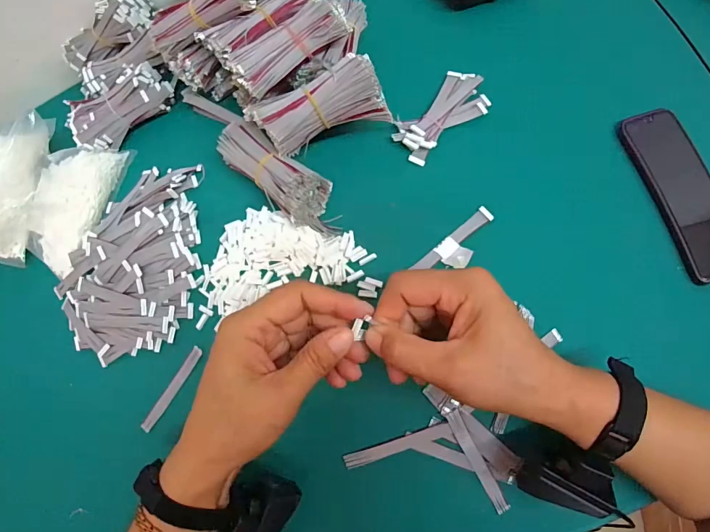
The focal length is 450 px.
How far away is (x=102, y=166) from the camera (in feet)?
1.254

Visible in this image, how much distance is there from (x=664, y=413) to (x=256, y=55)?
37.7cm

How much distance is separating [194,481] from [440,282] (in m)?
0.178

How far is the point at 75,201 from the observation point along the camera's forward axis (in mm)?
368

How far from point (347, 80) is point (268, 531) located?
1.054ft

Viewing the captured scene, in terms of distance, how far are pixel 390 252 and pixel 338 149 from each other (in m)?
0.101

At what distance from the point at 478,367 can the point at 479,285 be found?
0.143 ft

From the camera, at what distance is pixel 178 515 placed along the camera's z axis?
23.0 cm

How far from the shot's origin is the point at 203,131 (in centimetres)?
41.0

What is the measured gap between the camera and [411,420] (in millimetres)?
307

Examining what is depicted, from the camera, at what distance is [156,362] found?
0.344 metres

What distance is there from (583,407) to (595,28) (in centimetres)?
39.1

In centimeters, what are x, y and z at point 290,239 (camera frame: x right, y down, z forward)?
(-5.1, -2.1, 35.0)

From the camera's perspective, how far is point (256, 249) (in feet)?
1.162

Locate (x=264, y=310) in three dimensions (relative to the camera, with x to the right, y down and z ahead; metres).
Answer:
(-0.049, 0.024, 0.239)

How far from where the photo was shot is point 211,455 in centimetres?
21.9

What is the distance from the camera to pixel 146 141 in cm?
42.0

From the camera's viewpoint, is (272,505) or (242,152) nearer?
(272,505)

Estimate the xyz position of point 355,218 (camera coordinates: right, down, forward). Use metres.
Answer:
(0.000, -0.038, 0.358)
